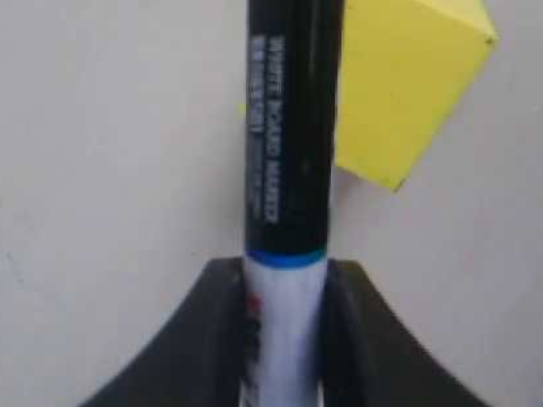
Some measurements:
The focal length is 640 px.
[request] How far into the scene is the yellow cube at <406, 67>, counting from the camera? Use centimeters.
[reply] 19.3 cm
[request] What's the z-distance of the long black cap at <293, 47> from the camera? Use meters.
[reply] 0.088 m
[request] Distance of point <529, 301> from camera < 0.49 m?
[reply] yes
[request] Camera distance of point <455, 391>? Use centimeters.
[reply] 7.9 cm
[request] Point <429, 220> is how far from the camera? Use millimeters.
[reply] 284 mm
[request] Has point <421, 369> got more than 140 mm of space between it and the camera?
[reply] no
